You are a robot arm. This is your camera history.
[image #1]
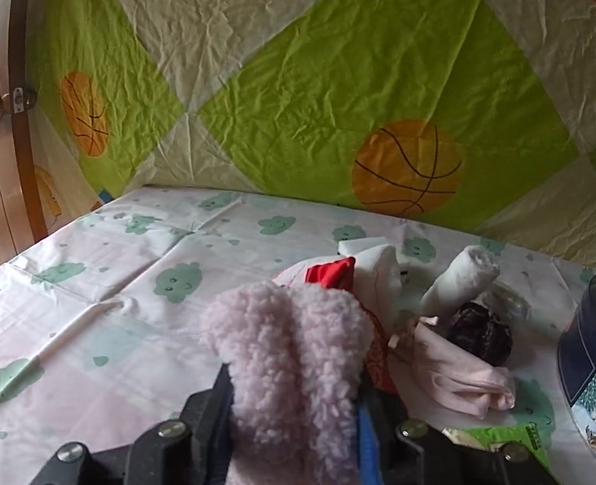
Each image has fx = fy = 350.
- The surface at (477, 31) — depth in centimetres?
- 32.2 cm.
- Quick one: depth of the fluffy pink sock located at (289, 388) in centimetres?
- 8.9 cm.
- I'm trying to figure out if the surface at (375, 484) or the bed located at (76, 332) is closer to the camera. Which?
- The surface at (375, 484).
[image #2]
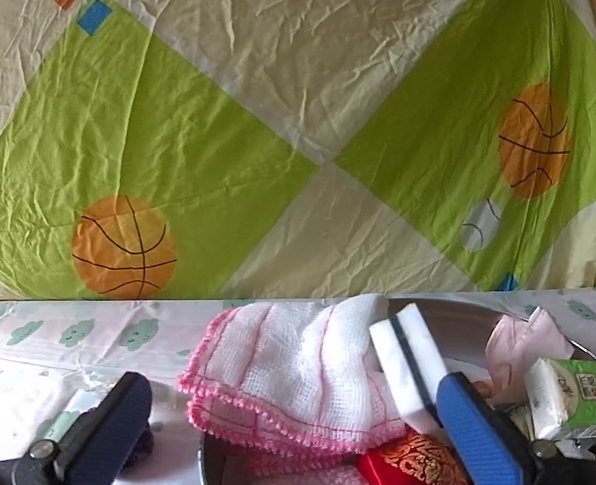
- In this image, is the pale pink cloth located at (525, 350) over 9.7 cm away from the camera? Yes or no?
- Yes.
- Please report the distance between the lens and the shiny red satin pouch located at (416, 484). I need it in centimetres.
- 12.3 cm.
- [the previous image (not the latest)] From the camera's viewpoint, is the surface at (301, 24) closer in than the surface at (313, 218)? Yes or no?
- Yes.
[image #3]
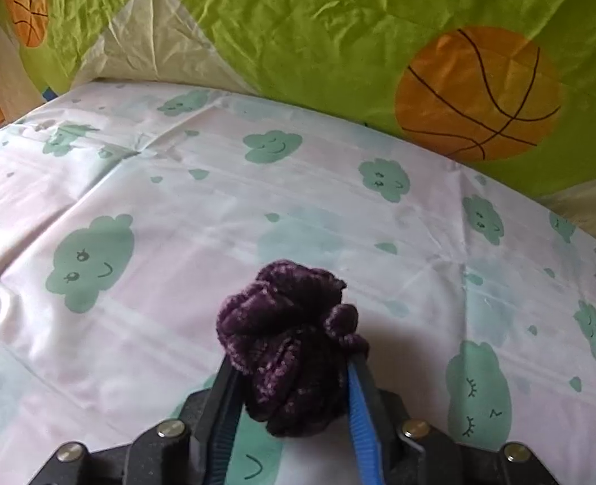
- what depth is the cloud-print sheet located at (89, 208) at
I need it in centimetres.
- 18.8 cm.
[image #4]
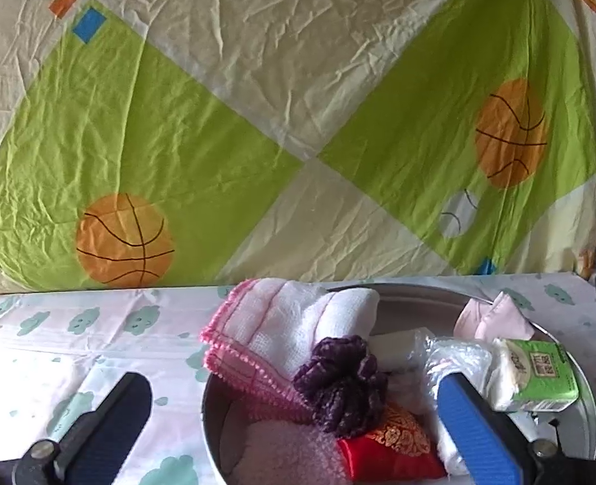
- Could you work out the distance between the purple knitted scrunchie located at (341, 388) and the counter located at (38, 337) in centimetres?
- 40.4 cm.
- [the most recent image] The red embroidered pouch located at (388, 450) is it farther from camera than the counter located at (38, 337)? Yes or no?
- No.
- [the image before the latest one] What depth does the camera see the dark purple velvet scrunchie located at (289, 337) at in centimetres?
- 10.5 cm.
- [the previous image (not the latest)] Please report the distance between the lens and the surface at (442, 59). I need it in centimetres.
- 24.1 cm.
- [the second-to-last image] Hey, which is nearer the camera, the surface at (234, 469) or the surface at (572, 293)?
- The surface at (234, 469).
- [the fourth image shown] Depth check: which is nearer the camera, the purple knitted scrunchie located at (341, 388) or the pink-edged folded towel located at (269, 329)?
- The purple knitted scrunchie.
